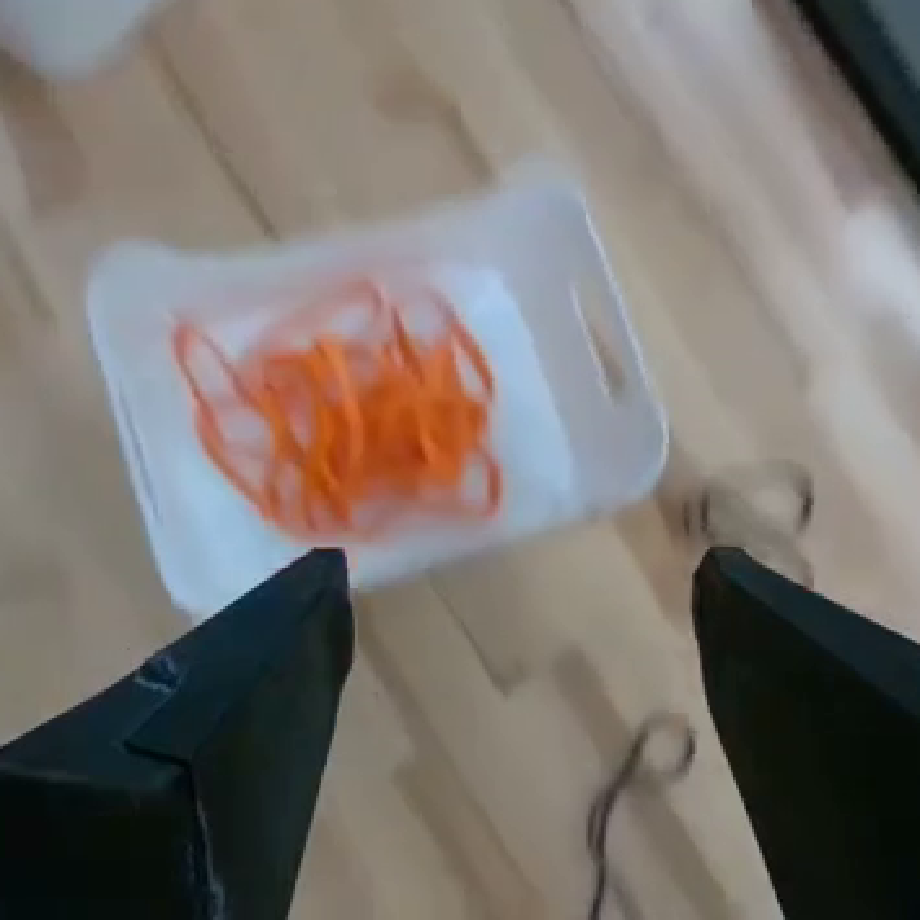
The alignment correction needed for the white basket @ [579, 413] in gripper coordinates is 4.6 cm right and 6.7 cm down.
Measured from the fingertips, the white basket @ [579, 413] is 29.3 cm away.
